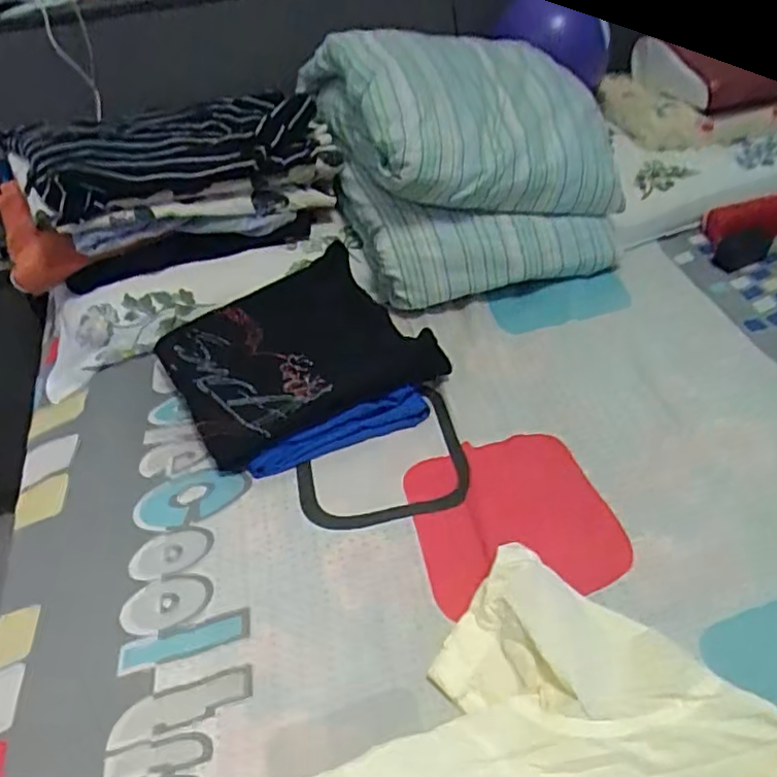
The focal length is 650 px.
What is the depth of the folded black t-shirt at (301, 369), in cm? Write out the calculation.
Edge pixels: (207, 451), (432, 331)
Physical size ~ 30.8 cm
Size in pixels = sqrt((432 - 207)**2 + (451 - 331)**2) = 255 px
Distance from the camera = focal length * physical size / size in pixels = 650 * 30.8 / 255 = 78.5 cm
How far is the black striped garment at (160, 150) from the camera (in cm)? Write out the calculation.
Edge pixels: (0, 151), (315, 105)
Physical size ~ 42.8 cm
Size in pixels = sqrt((315 - 0)**2 + (151 - 105)**2) = 318 px
Distance from the camera = focal length * physical size / size in pixels = 650 * 42.8 / 318 = 87.5 cm
